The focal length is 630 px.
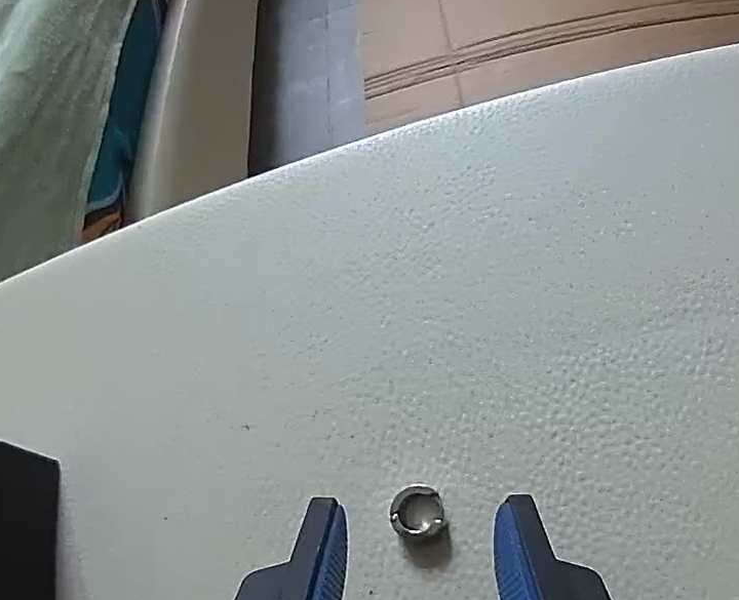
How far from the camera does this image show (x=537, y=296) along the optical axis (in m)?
0.152

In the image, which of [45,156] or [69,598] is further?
[45,156]

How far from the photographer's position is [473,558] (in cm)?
13.1

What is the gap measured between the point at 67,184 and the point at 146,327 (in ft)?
0.875

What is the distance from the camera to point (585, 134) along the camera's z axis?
0.166 meters

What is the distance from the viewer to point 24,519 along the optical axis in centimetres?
16.6

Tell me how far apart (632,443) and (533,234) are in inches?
2.36

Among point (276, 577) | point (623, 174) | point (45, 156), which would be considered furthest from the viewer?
point (45, 156)

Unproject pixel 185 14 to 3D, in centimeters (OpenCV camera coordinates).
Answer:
(-21.2, -32.6, 64.8)

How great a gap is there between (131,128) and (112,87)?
66 mm

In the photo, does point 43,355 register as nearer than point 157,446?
No

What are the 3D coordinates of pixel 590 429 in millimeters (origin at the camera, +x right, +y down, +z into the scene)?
(49, 29, 134)

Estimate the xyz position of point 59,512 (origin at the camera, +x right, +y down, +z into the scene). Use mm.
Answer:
(-103, 67, 182)

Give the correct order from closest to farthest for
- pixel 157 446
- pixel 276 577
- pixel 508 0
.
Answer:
pixel 276 577, pixel 157 446, pixel 508 0

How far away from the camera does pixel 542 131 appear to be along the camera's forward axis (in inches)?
6.78

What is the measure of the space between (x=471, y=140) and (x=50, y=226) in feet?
1.034

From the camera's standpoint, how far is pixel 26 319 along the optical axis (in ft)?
0.747

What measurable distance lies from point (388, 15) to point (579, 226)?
880mm

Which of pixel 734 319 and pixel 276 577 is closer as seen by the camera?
pixel 276 577

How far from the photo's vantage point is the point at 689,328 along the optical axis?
0.134m

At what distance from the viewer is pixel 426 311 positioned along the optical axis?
162 mm

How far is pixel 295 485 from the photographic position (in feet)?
0.511
